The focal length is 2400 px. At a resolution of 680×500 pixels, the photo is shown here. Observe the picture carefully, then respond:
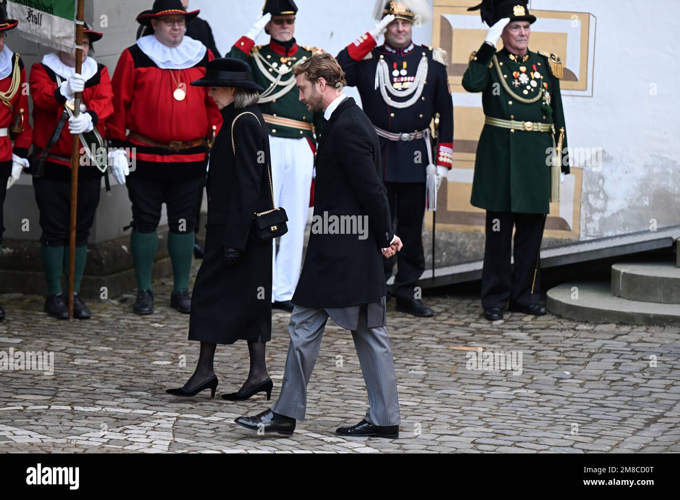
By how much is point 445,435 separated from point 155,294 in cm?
734

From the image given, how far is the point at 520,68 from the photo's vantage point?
16.7 metres

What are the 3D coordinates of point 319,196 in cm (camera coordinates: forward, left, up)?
(1083, 9, 24)

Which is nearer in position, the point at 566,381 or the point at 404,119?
the point at 566,381

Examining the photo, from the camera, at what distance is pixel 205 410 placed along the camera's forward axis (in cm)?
1185

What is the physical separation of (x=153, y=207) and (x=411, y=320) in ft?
6.47

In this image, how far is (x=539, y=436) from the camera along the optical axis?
11055 millimetres

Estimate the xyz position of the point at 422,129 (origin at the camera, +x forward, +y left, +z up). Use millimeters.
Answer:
(16937, -581, 846)

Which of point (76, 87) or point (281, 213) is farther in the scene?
point (76, 87)

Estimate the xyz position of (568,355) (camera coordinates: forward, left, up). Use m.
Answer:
(14.52, -1.38, -0.64)

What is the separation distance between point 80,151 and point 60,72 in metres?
0.56

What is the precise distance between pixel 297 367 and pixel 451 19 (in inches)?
351

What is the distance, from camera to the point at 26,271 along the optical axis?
57.9ft

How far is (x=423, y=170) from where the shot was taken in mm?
16922

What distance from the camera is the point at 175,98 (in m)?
16.3

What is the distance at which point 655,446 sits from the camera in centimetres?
1084

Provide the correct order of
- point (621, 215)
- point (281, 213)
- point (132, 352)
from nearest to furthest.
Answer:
point (281, 213), point (132, 352), point (621, 215)

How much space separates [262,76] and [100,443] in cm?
694

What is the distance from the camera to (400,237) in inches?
669

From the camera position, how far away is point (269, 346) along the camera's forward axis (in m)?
15.1

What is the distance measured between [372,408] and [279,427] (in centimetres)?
43

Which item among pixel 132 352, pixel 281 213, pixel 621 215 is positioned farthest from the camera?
pixel 621 215
